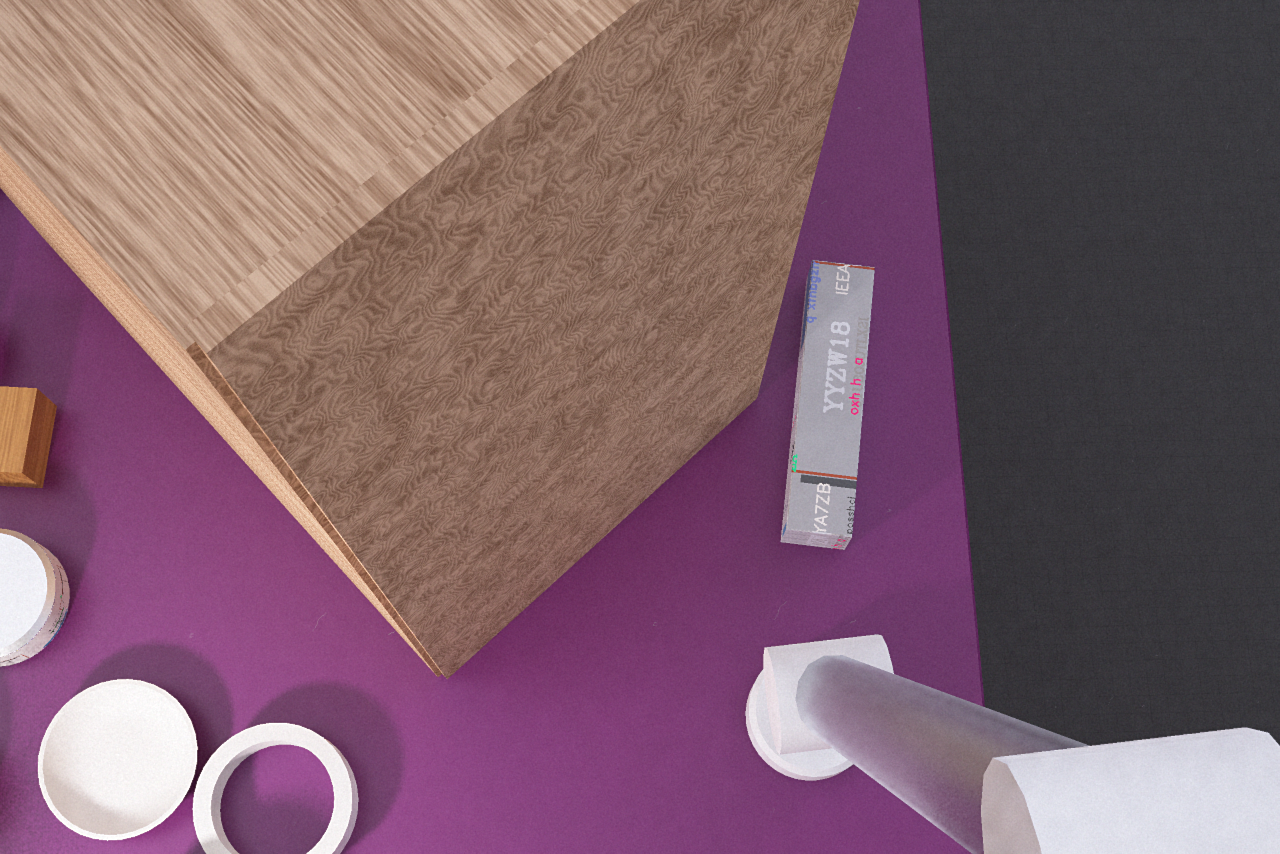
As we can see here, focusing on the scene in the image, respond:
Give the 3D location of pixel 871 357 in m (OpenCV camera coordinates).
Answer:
(0.160, -0.048, 1.083)

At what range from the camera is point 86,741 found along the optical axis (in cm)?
99.5

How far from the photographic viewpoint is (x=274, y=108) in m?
0.451

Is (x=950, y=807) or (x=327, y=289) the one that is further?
(x=950, y=807)

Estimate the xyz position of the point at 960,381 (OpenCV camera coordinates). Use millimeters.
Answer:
(400, -57, 1958)

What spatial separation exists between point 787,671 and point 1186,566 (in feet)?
3.818

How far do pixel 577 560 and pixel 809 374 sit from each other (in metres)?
0.197

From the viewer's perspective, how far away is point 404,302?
502mm

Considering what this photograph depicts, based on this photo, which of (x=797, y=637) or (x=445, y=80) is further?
(x=797, y=637)

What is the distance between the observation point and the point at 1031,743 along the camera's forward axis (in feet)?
1.539

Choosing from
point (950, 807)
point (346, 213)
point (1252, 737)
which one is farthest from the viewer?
point (950, 807)

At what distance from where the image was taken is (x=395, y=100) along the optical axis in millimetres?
452

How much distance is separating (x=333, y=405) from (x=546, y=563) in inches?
18.07

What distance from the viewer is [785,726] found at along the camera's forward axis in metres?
0.874

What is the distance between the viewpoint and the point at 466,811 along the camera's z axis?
0.989 m

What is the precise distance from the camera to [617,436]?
2.808 feet

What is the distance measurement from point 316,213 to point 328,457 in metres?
0.136
